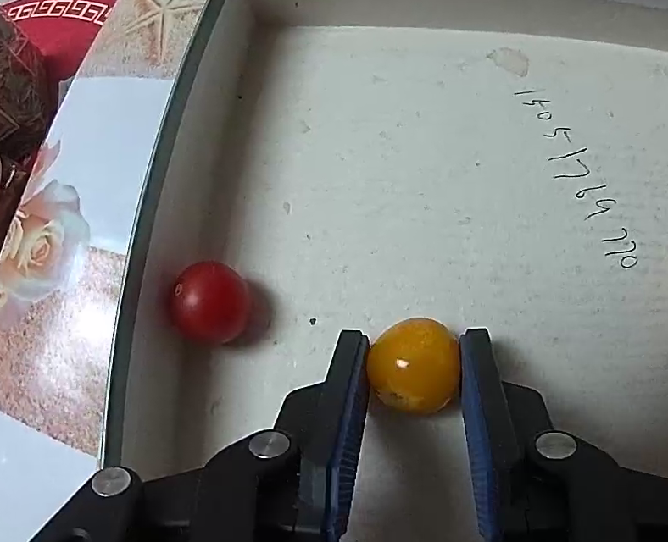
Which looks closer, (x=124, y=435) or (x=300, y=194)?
(x=124, y=435)

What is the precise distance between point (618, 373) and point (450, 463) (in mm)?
50

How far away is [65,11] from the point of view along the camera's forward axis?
46.9 centimetres

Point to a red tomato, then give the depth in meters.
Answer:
(209,302), 0.127 meters

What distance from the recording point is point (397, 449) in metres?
0.127

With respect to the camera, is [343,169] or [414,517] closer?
[414,517]

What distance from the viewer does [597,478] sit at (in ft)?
0.216

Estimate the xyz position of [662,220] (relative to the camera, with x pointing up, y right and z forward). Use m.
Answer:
(0.013, 0.095, 0.130)

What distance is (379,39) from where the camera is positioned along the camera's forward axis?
0.532 ft

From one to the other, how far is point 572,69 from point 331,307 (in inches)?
4.26

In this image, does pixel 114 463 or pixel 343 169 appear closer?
pixel 114 463

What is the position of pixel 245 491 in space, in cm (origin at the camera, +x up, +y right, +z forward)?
(-3.2, -1.4, 7.1)

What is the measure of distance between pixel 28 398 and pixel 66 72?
401 mm

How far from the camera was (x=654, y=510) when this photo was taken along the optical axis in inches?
2.45

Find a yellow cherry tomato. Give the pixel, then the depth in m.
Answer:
(413,366), 0.112 m

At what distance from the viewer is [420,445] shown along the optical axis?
4.98 inches

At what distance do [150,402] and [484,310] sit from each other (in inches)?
3.49

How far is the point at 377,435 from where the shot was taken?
12.9cm

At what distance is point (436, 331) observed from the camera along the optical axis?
0.382 feet
